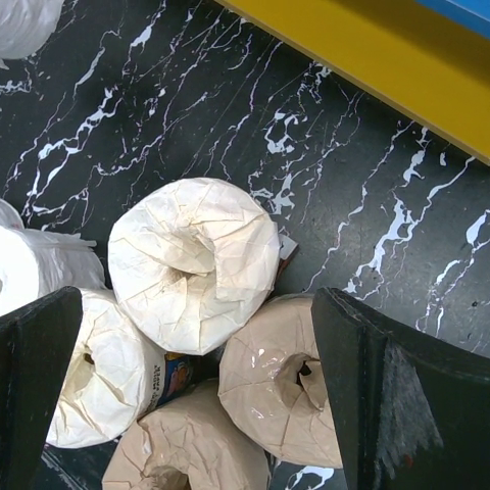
Which of the paper towel wrapper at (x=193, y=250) or the tan roll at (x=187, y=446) has the larger y coordinate if y increases upward in the image?
the paper towel wrapper
Printing this photo line by line beginning at the top, would the tan roll start printing later than the paper towel wrapper?
yes
